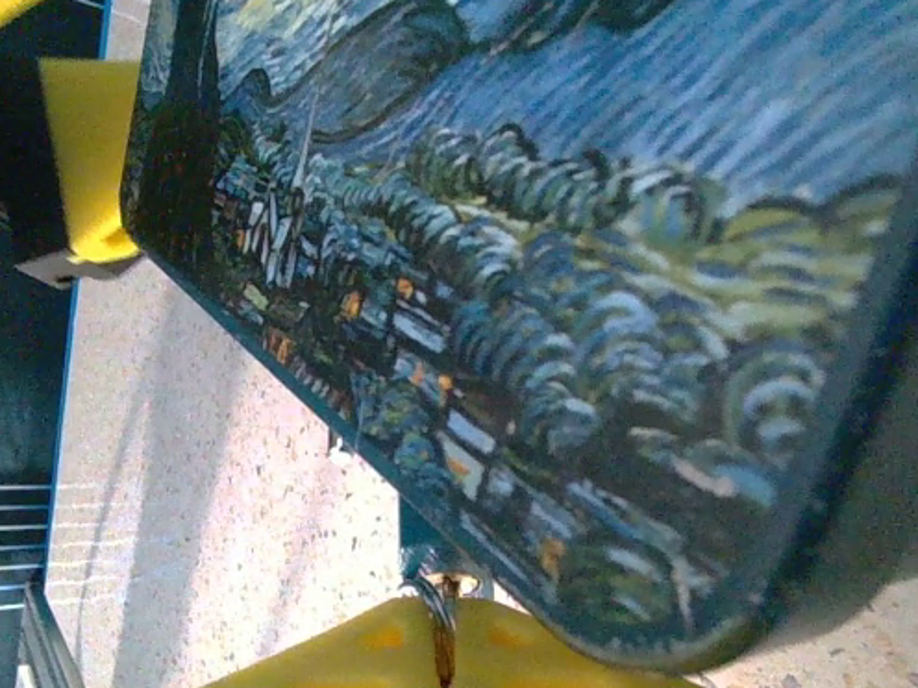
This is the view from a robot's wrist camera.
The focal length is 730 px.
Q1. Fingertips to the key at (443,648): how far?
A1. approx. 1.4cm

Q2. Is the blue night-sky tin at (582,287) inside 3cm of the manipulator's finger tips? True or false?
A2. false

